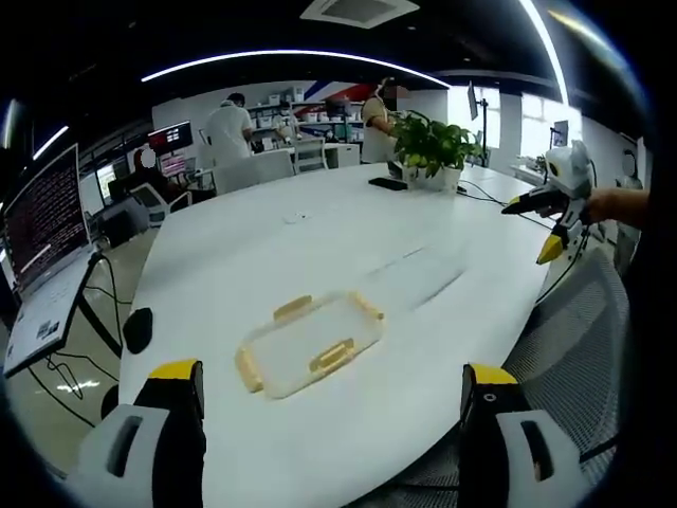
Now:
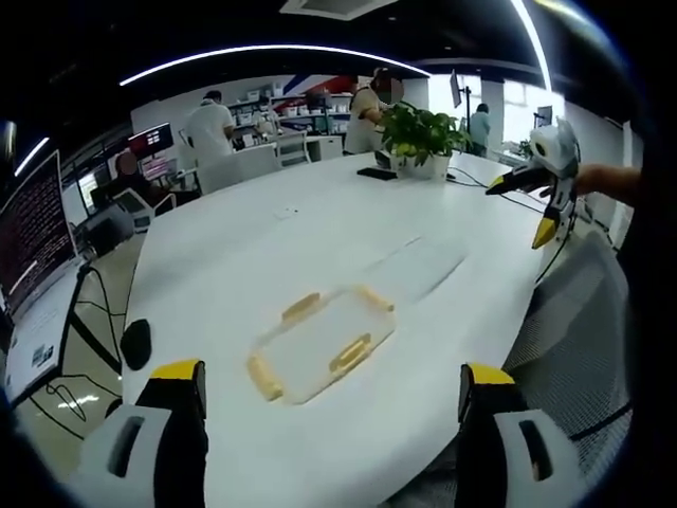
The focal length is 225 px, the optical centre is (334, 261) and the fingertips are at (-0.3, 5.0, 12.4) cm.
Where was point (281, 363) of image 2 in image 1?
[267, 359]
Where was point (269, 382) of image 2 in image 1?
[252, 375]
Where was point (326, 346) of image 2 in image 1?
[309, 348]
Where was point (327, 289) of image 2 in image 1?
[320, 293]
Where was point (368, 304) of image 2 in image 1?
[359, 310]
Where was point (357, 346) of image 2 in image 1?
[338, 349]
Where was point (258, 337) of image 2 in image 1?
[250, 331]
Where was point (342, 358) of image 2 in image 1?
[322, 359]
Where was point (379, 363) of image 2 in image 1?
[360, 368]
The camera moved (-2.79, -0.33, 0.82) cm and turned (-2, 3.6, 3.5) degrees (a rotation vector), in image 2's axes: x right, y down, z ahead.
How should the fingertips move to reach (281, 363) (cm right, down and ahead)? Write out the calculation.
Match in image 1: (267, 359)
Lens distortion: small
With the camera's turn undone = (267, 359) rotated by (2, -3.6, -3.5) degrees = (258, 356)
Shift in x = 258 - 281 = -23 px
Pixels from centre = 258 - 334 = -76 px
Depth = (focal length * move right - pixels from centre * move ahead) / shift = (225 * (-2.79) - (-76) * 0.82) / (-23) = (-627.75 - (-62.32)) / (-23) = -565.43 / (-23) = 24.6 cm
Right of the camera ~ -6.4 cm
Down from the camera ~ 12.3 cm
From the fingertips = (right, down, depth) - fingertips = (-6.4, 12.3, 24.6) - (-0.3, 5.0, 12.4) = (-6.1, 7.3, 12.2) cm
Is that point where the fingertips would close? no
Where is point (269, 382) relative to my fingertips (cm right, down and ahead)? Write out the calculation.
Match in image 1: (252, 375)
Lens distortion: too large to triangulate
Depth ~ 22.4 cm
Right of the camera ~ -7.6 cm
Down from the camera ~ 13.9 cm
From the fingertips = (right, down, depth) - fingertips = (-7.6, 13.9, 22.4) - (-0.3, 5.0, 12.4) = (-7.3, 8.9, 10.0) cm
Is that point where the fingertips would close? no
